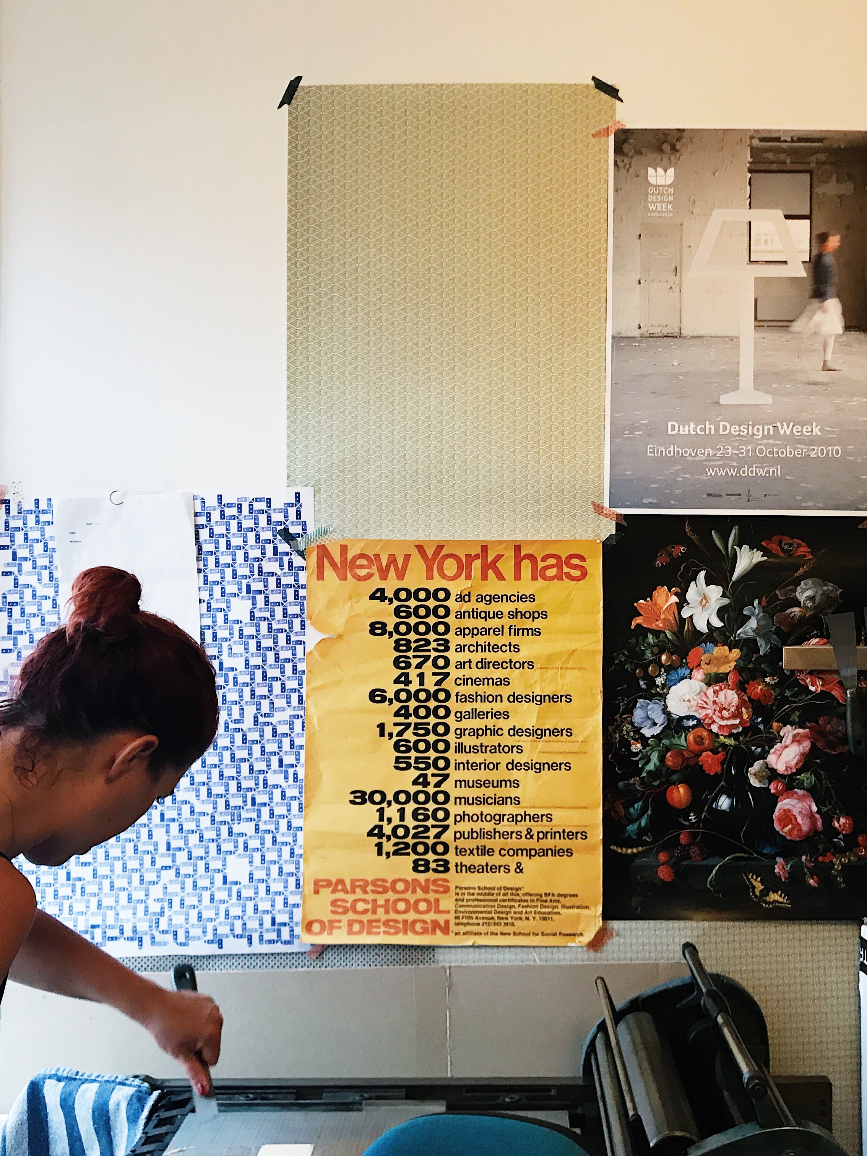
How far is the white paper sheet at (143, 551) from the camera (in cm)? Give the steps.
Edge pixels: (189, 493), (189, 634)
Real span: about 24.2 cm
Span in the image = 634 - 493 = 141 px
Focal length: about 940 px
Distance = focal length * real span / span in the image = 940 * 24.2 / 141 = 161.3 cm
